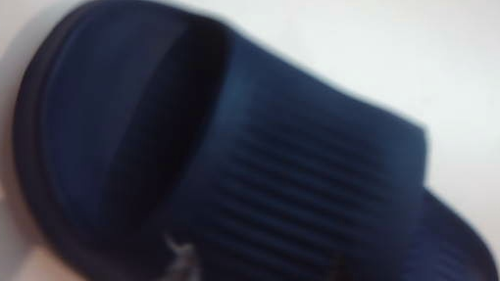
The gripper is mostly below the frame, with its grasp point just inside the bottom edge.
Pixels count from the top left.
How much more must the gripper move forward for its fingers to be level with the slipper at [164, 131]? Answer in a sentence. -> Along the gripper's pointing direction, the slipper at [164, 131] lies ahead of the fingertips by 8 cm.
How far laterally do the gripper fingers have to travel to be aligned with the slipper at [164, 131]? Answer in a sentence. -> To line the gripper up with the slipper at [164, 131], it needs to move 5 cm left.
